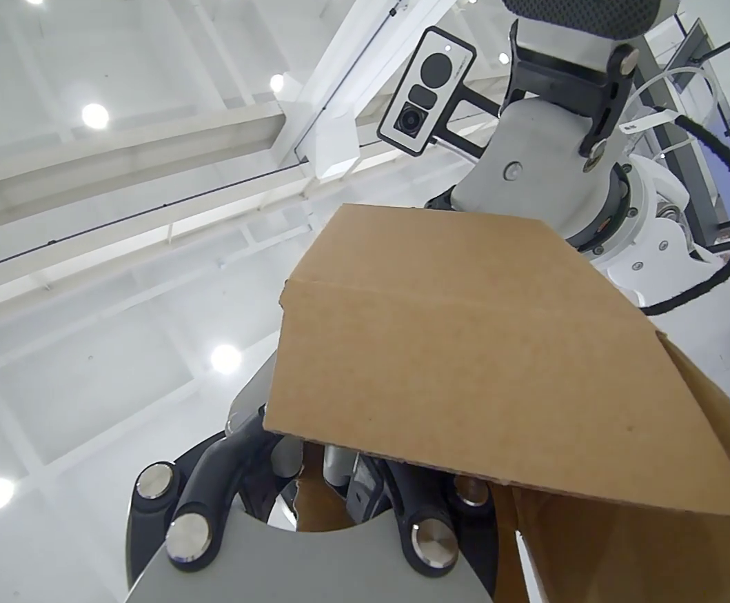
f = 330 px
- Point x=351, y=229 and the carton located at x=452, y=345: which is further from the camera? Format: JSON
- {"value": "point x=351, y=229"}
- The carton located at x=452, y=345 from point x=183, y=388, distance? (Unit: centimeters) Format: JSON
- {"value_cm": 366}
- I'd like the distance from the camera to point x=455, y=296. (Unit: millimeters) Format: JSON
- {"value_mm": 79}
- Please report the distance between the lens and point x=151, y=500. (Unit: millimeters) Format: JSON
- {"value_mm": 63}
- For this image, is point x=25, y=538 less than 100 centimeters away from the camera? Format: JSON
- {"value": false}
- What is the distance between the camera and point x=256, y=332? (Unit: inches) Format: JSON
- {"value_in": 136}
